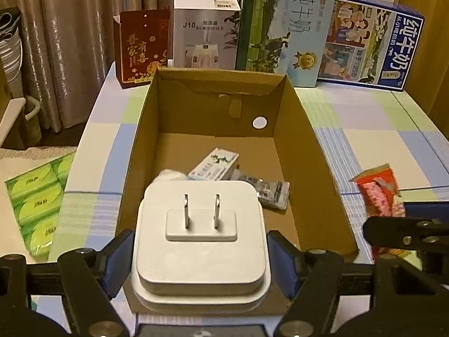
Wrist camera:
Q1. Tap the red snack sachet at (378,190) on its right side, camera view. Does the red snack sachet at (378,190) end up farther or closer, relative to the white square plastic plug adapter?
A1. closer

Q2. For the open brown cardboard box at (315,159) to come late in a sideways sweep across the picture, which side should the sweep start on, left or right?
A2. left

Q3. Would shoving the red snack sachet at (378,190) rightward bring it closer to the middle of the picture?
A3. no

